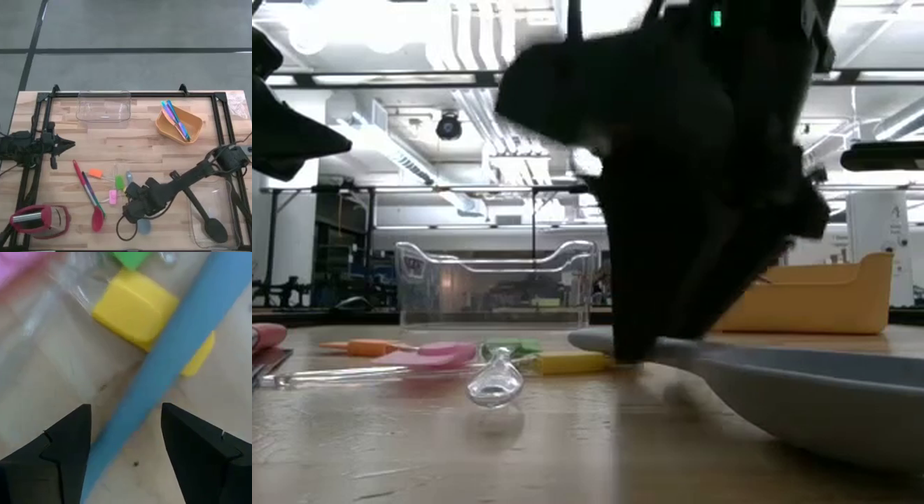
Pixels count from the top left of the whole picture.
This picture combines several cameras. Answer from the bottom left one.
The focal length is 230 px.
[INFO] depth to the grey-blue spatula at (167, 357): 4.2 inches
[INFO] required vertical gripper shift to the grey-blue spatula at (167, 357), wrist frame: 1.1 inches up
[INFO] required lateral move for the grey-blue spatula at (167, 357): Right
